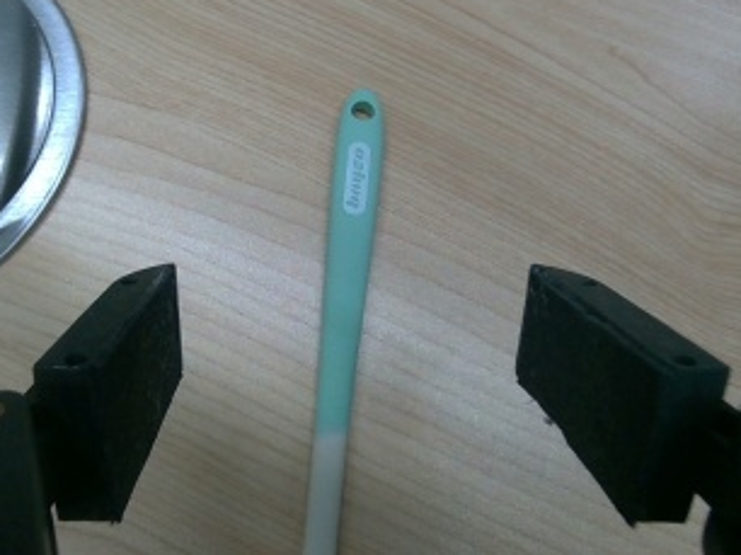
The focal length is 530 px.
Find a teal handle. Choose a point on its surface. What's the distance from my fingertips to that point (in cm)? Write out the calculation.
Where the fingertips would meet: at (348, 294), depth ≈ 11.2 cm
Teal handle: at (359, 139), depth ≈ 16.7 cm
Forward = object depth − fingertip depth = 16.7 − 11.2 = 5.5 cm
Right of the fingertips ≈ 0.8 cm
Down from the fingertips ≈ -4.6 cm
Total distance = √(forward² + right² + down²) = √(5.5² + 0.8² + (-4.6)²) = 7.2 cm
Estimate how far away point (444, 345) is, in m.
0.16
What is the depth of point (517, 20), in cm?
18.9
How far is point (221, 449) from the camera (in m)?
0.15
